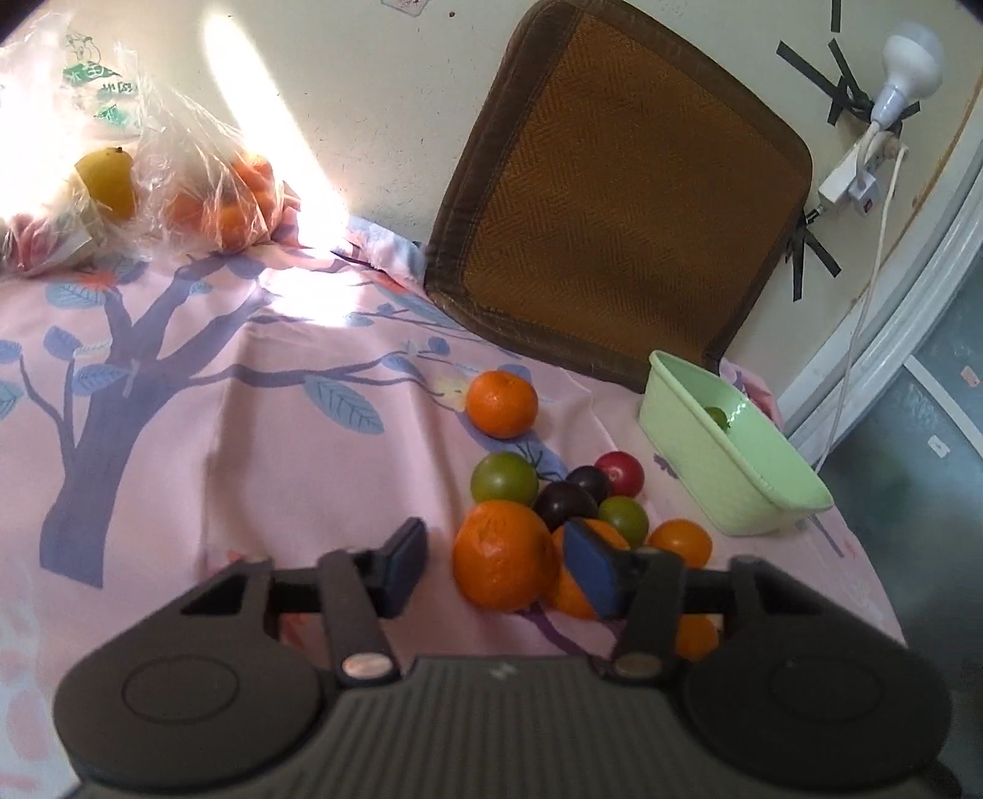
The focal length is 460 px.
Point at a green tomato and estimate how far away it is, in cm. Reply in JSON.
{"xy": [503, 476], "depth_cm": 18.6}
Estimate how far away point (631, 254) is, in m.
0.41
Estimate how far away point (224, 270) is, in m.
0.23
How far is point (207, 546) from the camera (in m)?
0.11
